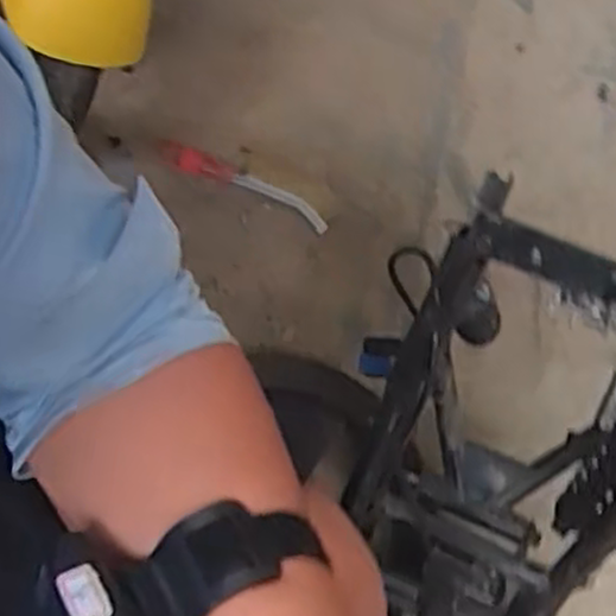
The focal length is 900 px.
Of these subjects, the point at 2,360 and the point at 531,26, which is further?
the point at 531,26

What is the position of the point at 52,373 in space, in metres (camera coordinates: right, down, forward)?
(-0.107, 0.027, 0.379)

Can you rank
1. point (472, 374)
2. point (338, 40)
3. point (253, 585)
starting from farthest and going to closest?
point (338, 40), point (472, 374), point (253, 585)

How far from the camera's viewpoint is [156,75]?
1183mm

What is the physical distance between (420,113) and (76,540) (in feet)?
2.972

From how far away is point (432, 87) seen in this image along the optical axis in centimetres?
117.2

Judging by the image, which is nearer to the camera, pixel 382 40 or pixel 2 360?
pixel 2 360

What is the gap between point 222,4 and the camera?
1173mm

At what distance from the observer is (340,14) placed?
1175 millimetres

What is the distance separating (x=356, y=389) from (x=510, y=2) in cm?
58.6

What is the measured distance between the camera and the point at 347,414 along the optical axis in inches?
39.32

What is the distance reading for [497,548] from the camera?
880 mm

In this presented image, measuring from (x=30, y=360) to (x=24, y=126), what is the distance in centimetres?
9.8

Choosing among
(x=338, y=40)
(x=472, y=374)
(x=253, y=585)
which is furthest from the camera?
(x=338, y=40)

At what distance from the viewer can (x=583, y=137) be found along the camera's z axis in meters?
1.167

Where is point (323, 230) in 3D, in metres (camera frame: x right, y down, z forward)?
(0.019, -0.094, 1.095)

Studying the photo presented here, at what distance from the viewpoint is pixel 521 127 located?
1.166 metres

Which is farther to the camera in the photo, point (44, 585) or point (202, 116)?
point (202, 116)

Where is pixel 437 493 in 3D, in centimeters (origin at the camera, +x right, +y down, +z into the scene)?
(12.9, 18.4, 91.2)

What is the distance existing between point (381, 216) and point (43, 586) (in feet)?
2.598

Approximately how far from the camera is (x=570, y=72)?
46.63 inches

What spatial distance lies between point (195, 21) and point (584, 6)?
1.711ft

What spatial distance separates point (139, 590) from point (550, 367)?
0.816m
